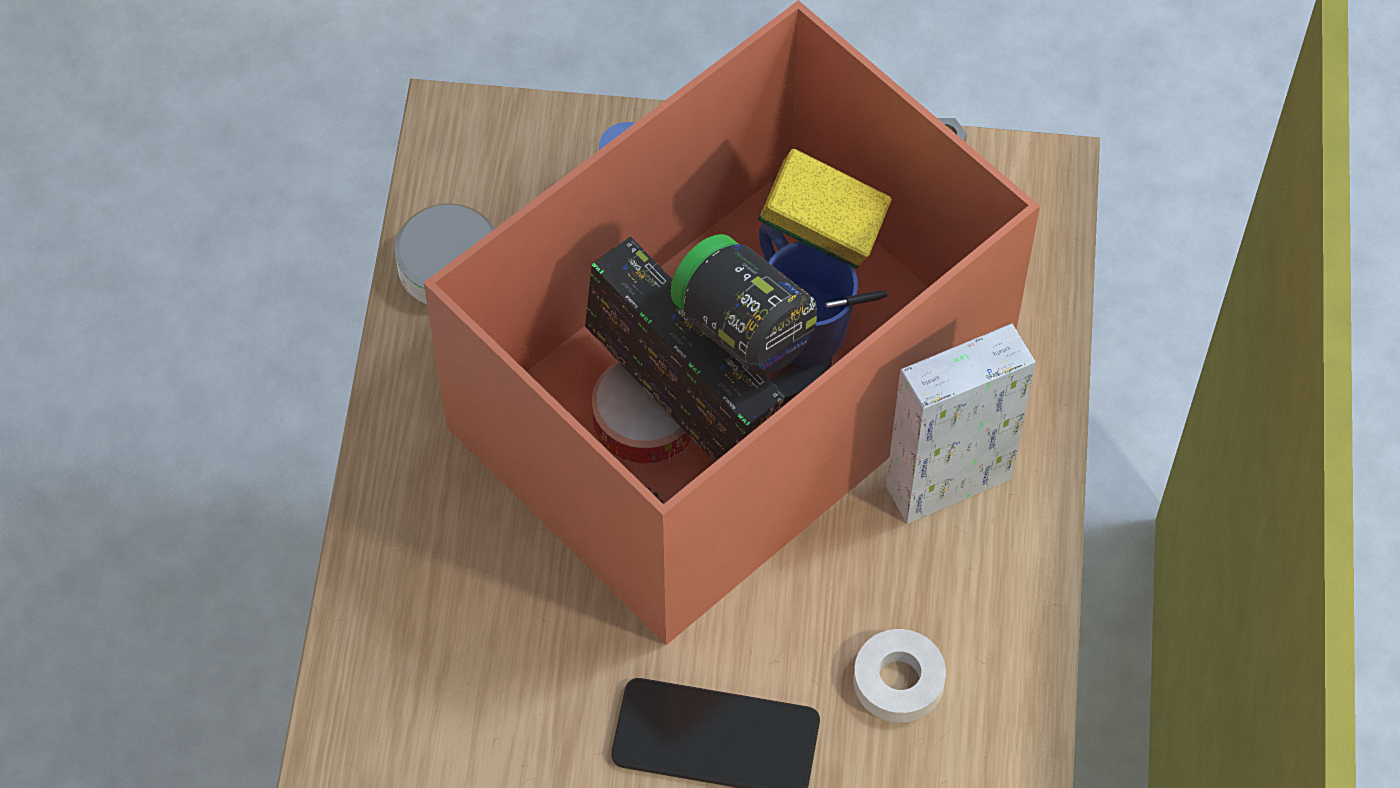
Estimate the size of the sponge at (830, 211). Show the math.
True size ≈ 8.9 cm
Endpoints: (773, 183), (876, 234)
Size in the image = √((876 - 773)² + (234 - 183)²) = 115 px
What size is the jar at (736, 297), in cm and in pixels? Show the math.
True size ≈ 11.1 cm
Endpoints: (686, 256), (801, 350)
Size in the image = √((801 - 686)² + (350 - 256)²) = 149 px
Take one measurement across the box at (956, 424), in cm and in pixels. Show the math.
True size ≈ 11.7 cm
Endpoints: (890, 452), (1028, 394)
Size in the image = √((1028 - 890)² + (452 - 394)²) = 150 px
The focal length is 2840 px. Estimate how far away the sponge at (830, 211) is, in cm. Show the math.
Distance = focal length × true size / size in the image = 2840 × 8.9 / 115 = 219.8 cm
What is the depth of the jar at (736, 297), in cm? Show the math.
Distance = focal length × true size / size in the image = 2840 × 11.1 / 149 = 211.6 cm
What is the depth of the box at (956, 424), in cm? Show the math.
Distance = focal length × true size / size in the image = 2840 × 11.7 / 150 = 221.5 cm
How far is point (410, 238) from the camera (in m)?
2.32
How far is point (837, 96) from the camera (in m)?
2.25
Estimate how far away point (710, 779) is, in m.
2.12
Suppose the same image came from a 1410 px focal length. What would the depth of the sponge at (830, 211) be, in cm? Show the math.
Distance = focal length × true size / size in the image = 1410 × 8.9 / 115 = 109.1 cm
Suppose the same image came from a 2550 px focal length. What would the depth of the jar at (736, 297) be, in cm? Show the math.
Distance = focal length × true size / size in the image = 2550 × 11.1 / 149 = 190.0 cm
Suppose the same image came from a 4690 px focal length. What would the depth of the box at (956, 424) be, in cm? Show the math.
Distance = focal length × true size / size in the image = 4690 × 11.7 / 150 = 365.8 cm
